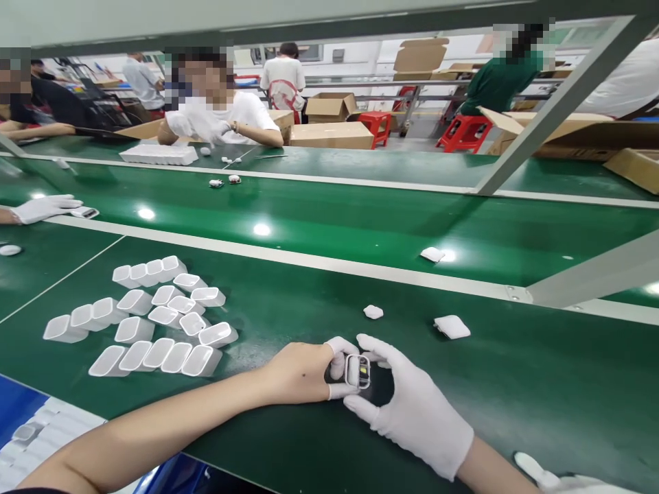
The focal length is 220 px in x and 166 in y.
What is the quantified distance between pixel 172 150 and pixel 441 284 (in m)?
1.136

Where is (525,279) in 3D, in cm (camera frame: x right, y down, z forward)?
(36.2, 8.0, 47.0)

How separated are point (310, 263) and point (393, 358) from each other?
25.5 centimetres

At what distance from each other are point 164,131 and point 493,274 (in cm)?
131.2

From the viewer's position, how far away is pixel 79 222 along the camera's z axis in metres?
0.490

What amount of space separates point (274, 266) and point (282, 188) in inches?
21.45

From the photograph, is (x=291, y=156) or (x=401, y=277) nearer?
(x=401, y=277)

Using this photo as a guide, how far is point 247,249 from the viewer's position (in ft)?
1.567

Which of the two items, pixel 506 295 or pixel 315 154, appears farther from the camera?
pixel 315 154

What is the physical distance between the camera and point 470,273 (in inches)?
18.43

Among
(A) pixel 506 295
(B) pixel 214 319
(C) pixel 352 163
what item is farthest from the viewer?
(C) pixel 352 163

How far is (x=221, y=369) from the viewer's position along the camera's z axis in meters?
0.292

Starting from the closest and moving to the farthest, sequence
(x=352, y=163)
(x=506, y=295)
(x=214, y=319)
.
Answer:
(x=214, y=319), (x=506, y=295), (x=352, y=163)

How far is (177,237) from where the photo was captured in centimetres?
48.1

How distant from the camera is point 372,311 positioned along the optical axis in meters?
0.369

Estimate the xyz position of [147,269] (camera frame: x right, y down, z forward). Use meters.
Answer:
(-0.341, 0.056, 0.360)

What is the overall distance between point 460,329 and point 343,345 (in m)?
0.190

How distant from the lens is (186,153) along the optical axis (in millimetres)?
805

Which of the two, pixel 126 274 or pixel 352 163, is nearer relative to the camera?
pixel 126 274

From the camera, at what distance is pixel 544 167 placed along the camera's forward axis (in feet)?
2.871

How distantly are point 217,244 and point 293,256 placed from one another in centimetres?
18.8

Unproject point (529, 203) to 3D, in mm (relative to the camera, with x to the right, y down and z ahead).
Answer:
(544, -160, 696)

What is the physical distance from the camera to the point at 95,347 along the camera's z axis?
0.296 m
